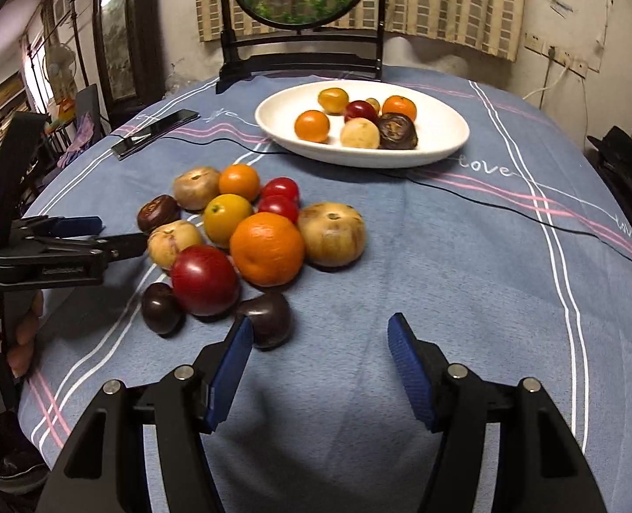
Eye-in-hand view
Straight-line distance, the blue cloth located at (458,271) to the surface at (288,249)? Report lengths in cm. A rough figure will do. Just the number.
11
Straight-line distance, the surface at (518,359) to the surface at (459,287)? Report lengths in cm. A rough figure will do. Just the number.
6
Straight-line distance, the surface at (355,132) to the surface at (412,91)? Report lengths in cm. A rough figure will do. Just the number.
20
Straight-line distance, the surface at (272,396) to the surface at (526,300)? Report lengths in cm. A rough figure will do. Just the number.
17
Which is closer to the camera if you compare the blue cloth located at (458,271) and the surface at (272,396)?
surface at (272,396)
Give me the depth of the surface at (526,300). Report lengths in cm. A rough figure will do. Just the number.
14
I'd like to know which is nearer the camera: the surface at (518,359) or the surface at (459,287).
surface at (518,359)
